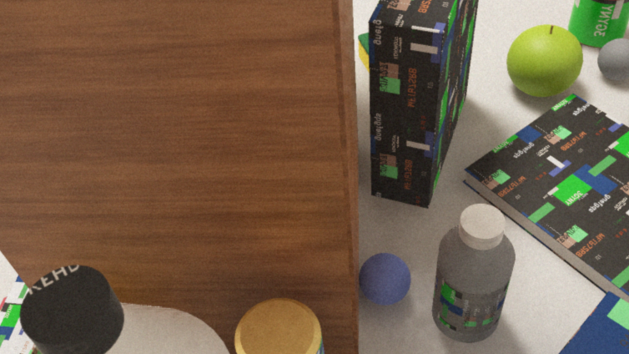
[request] For this image, determine the depth of the ball at column 619, row 59.
[reply] ~0.688m.
[request] Looking at this photo, what's the depth of the bottle at column 473, row 275?
[reply] ~0.467m.
[request] what is distance of the spot at pixel column 547, row 191 to the camera
[reply] ~0.604m.
[request] How much distance separates the camera from the box at column 418, row 80?
[reply] ~0.514m.
[request] Measure the straight-line distance from the bottle at column 473, row 275 to the box at column 418, row 80.
[reply] ~0.152m.
[request] What's the camera depth reading for the spot at pixel column 618, row 132?
[reply] ~0.644m.
